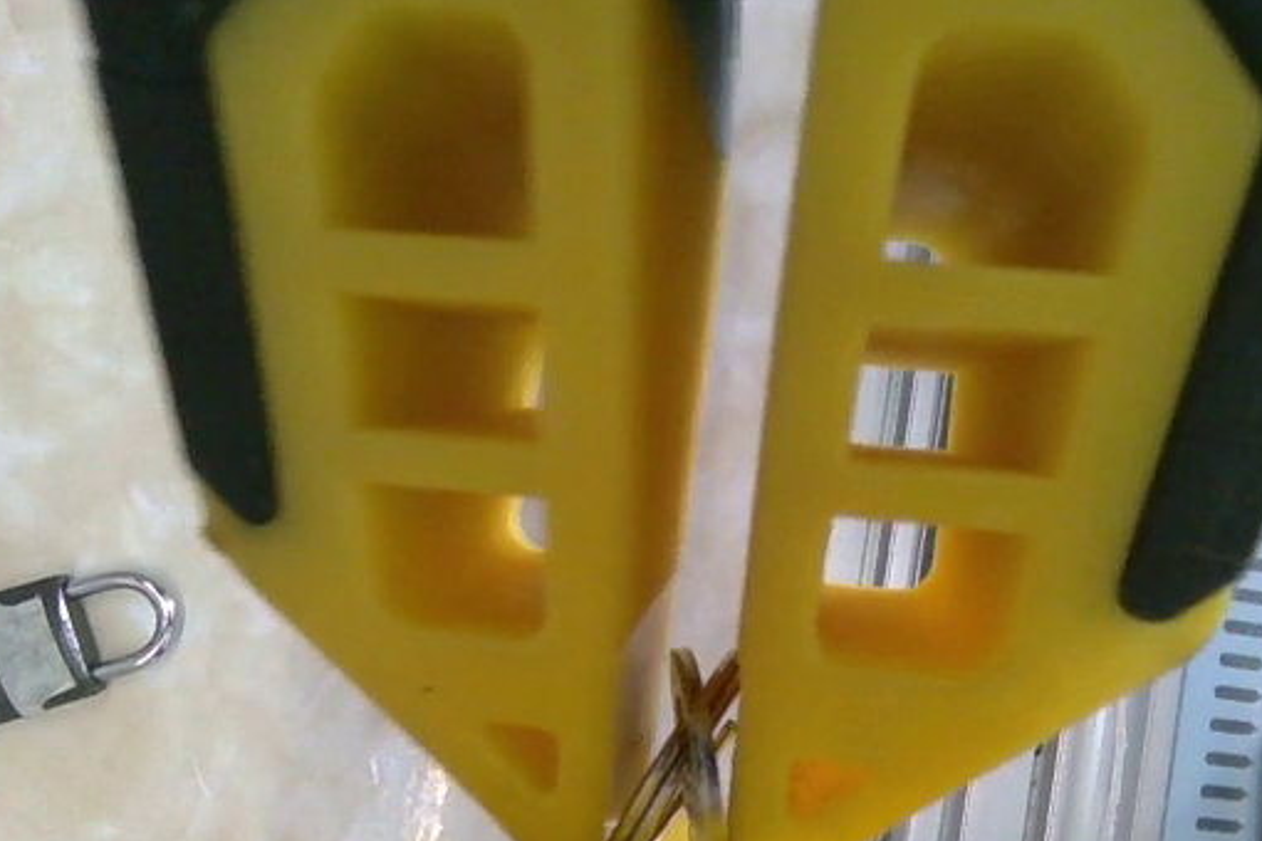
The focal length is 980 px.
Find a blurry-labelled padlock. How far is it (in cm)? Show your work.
Pixel: (23, 656)
Edge pixels: (47, 577), (81, 696)
Apparent size = √((81 − 47)² + (696 − 577)²) = 124 px
Actual size ≈ 3.1 cm
Distance from the camera = focal length × actual size ÷ apparent size = 980 × 3.1 ÷ 124 = 24.5 cm
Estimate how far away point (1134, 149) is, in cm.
4.2
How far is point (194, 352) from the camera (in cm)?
5.2
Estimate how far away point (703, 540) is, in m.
0.29
